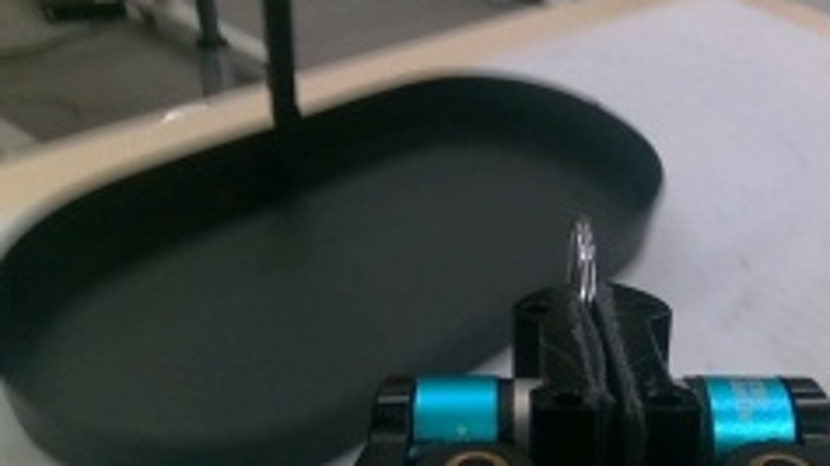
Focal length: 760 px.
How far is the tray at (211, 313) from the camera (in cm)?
31.4
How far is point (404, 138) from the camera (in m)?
0.394
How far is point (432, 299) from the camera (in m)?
0.317
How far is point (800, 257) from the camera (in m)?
0.383
